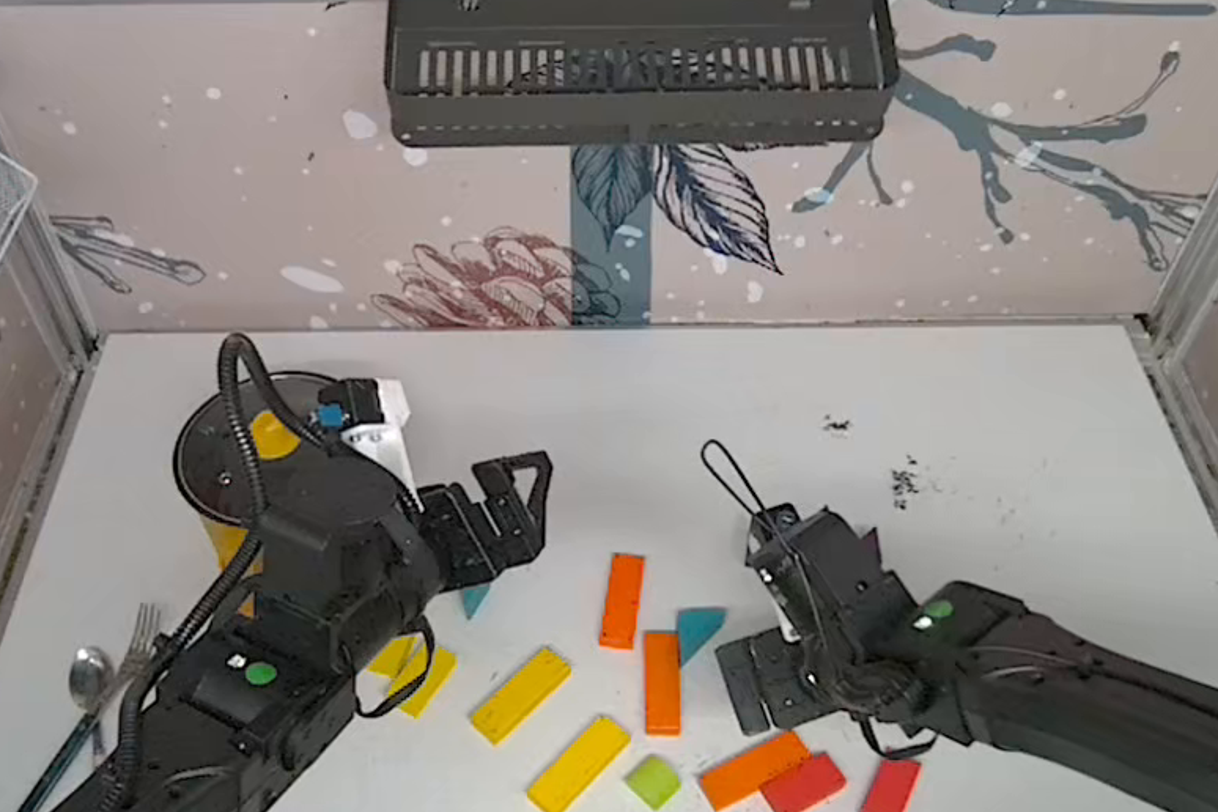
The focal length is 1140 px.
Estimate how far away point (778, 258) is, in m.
1.218
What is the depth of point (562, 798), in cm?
89.6
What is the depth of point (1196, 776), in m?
0.502
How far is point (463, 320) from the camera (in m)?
1.265
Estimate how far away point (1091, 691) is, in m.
0.554
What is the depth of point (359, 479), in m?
0.611
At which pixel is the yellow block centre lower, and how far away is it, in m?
(600, 740), 0.934 m
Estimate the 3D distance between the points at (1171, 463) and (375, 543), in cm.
87.7
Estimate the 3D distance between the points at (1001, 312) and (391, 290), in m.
0.673
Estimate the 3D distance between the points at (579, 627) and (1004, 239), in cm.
61.5
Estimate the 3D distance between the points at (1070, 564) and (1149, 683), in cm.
52.1
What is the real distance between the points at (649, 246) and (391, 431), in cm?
57.1
